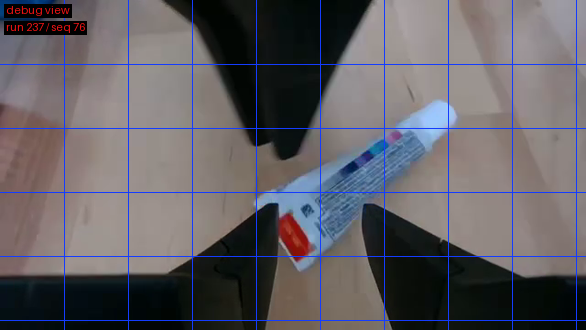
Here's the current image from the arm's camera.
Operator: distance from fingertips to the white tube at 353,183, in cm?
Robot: 3.3
